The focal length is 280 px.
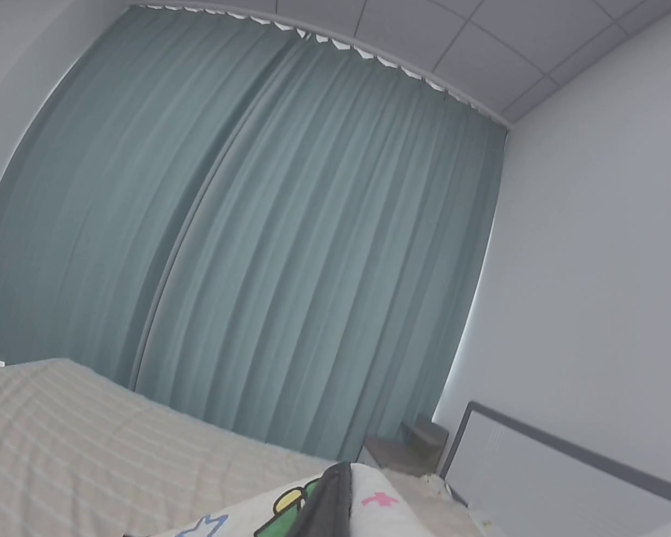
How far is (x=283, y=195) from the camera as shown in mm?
1565

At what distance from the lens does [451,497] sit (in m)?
0.95

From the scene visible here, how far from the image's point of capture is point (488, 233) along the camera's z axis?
1.76 meters

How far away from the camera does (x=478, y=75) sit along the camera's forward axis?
1717 mm

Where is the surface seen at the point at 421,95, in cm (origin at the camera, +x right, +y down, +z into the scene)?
(60.3, -128.2, 188.4)

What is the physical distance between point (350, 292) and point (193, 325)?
2.765ft

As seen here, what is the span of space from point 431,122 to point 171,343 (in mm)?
2126

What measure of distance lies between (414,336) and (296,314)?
0.69 m

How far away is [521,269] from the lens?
4.337ft

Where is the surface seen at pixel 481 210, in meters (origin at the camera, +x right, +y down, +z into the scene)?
(0.982, -0.421, 1.785)

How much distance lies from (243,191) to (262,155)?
0.24 meters

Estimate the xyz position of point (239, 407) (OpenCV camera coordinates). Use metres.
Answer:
(-0.512, 0.703, 1.305)

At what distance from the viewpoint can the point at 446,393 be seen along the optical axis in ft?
4.86

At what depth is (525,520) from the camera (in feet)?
1.89

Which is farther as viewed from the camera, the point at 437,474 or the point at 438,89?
the point at 438,89

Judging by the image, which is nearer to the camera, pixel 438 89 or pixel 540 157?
pixel 540 157

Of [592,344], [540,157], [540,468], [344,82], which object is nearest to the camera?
[540,468]

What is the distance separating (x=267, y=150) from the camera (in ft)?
5.25

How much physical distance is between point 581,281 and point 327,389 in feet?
4.34

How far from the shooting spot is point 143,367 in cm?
125.2

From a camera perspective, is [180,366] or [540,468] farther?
[180,366]

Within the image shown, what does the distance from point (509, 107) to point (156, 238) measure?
2.54 metres

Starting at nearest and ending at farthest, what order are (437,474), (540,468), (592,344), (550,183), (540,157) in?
(540,468)
(592,344)
(437,474)
(550,183)
(540,157)
